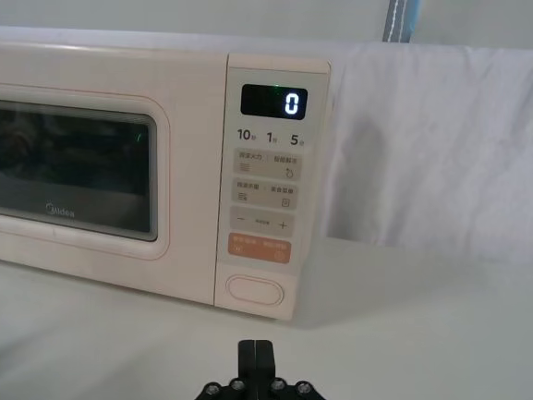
How far is the display at (272, 102) located from the button at (256, 288)? Use metres. Round it. Answer in JSON.
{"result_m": 0.17}
Measure the width of the display at (272, 102) from the image. Use metres. Round it. Answer in JSON.
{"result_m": 0.02}
How far off is the button at (256, 288) from whoever took this picture? Use metres. Round it. Answer in JSON.
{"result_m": 0.36}
How far back from the lens is the display at (272, 102)? Use metres. Round it. Answer in JSON.
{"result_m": 0.29}
What's your best estimate of how long the button at (256, 288) is? Use metres. Round it. Answer in JSON.
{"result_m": 0.06}
